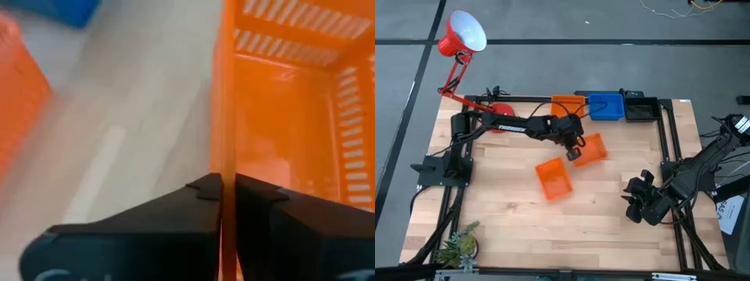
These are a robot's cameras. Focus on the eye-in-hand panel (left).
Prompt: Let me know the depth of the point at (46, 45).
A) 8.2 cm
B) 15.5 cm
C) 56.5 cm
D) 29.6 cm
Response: B

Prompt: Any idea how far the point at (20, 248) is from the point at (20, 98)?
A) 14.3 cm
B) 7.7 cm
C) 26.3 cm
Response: B

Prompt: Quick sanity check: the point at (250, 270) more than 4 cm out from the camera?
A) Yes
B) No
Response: A

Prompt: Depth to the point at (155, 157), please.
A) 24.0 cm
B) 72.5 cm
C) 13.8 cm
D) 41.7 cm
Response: C

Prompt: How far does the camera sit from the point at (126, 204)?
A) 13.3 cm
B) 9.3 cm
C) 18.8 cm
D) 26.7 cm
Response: A

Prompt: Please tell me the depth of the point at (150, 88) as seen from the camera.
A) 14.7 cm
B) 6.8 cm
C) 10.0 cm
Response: A

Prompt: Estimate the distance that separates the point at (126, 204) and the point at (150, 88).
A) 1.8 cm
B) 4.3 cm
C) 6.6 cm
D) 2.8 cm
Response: C

